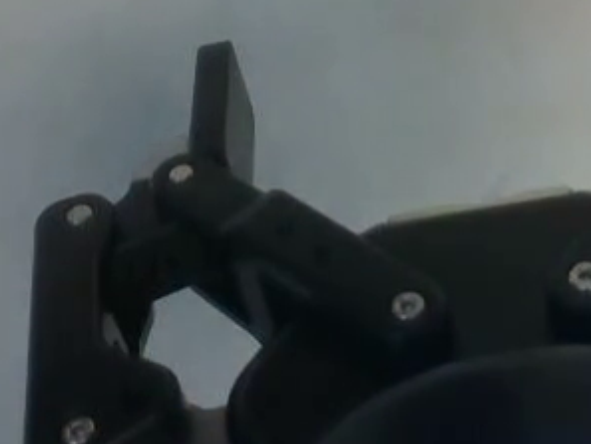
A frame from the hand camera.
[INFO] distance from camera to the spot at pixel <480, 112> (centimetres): 36.9
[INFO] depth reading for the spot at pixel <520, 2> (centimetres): 34.5
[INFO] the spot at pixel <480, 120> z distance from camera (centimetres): 37.0
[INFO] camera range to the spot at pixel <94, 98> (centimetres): 35.3
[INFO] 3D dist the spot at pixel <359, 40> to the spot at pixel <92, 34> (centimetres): 7.6
